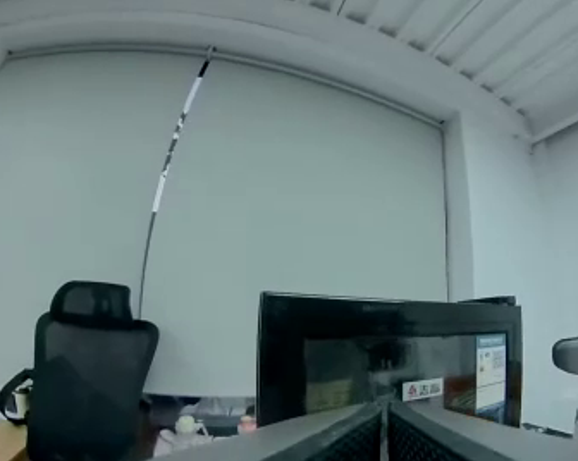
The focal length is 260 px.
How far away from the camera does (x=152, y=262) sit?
4.238 feet

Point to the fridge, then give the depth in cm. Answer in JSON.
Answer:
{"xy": [389, 356], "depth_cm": 23.7}

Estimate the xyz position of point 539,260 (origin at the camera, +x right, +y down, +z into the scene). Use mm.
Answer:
(1891, 171, 1366)

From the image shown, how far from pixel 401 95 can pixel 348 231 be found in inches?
44.87

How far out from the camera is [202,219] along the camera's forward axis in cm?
138.2

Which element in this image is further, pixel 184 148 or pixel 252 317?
pixel 184 148

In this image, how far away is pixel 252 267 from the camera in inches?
52.83

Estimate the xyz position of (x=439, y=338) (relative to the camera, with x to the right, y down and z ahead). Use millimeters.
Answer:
(170, 126, 249)

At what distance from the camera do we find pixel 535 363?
1128 mm

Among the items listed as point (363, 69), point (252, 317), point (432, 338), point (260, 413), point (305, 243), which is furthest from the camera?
point (363, 69)

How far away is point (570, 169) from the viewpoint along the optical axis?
4.383ft

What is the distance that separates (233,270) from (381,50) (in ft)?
5.572

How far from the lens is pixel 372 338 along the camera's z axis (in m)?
0.241

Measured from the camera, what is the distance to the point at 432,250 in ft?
4.873

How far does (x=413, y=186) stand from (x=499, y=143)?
3.080 feet

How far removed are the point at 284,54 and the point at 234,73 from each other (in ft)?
1.108

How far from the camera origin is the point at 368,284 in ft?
4.533

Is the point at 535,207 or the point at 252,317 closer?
the point at 252,317
